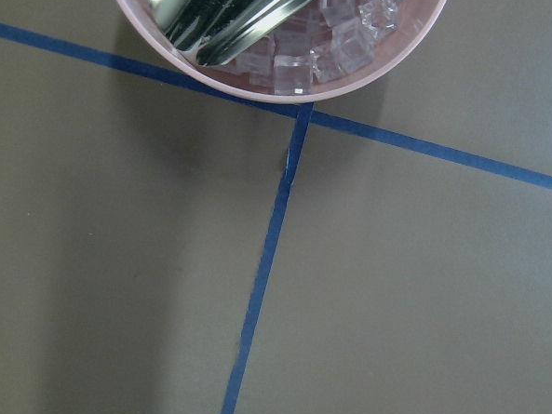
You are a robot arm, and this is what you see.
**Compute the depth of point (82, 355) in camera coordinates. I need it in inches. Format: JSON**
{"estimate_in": 12.9}

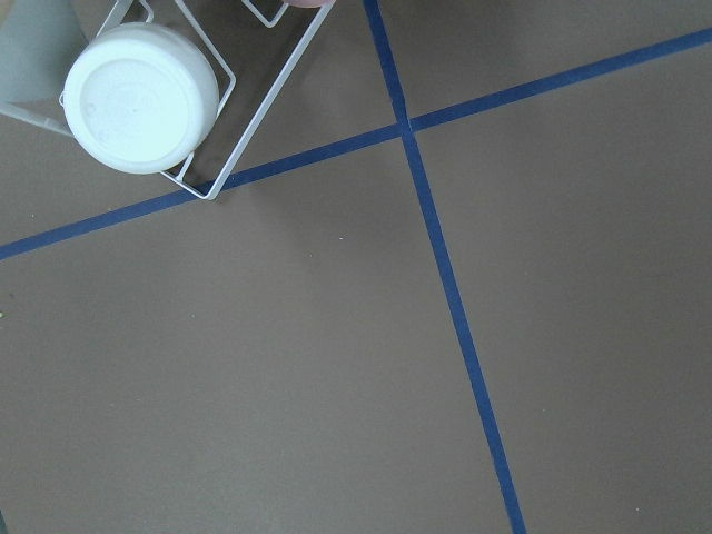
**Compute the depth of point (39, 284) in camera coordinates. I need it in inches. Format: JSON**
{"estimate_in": 15.8}

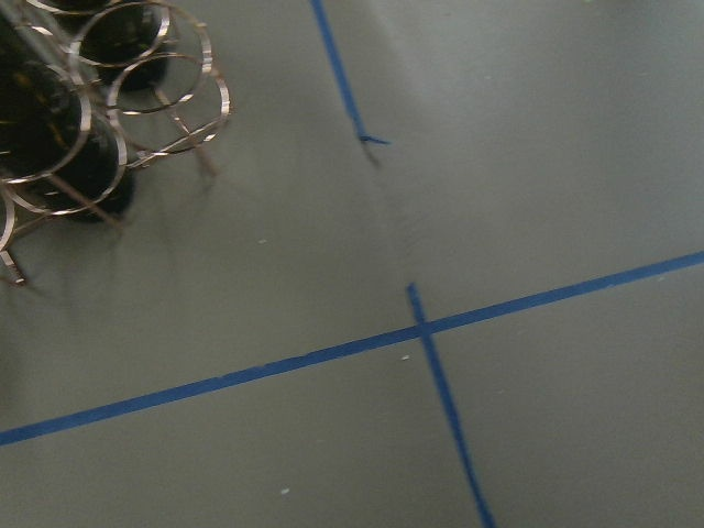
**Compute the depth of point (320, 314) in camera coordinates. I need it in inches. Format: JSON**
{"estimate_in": 16.2}

